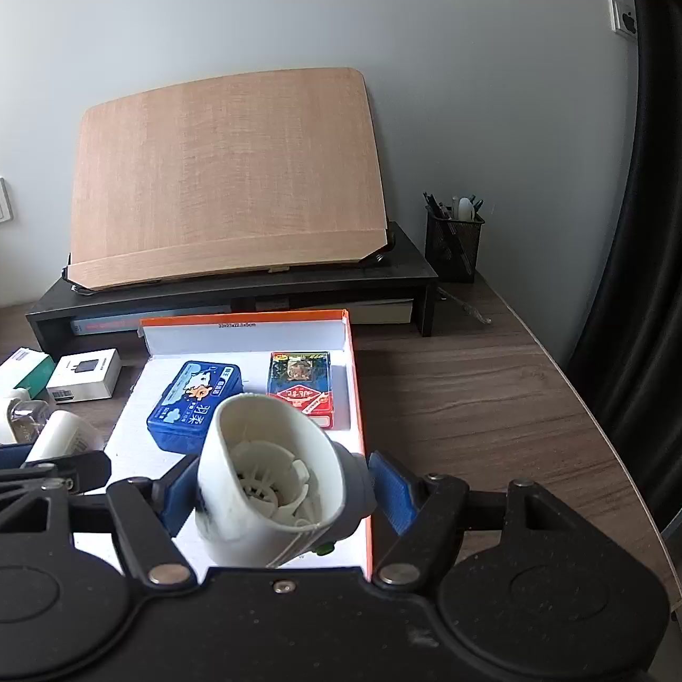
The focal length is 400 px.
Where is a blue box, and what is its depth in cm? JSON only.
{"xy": [180, 418], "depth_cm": 31.4}
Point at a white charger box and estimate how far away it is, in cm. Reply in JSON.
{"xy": [84, 375], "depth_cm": 39.2}
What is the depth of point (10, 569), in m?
0.048
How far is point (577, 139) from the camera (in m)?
0.447
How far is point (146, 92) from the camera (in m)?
0.418
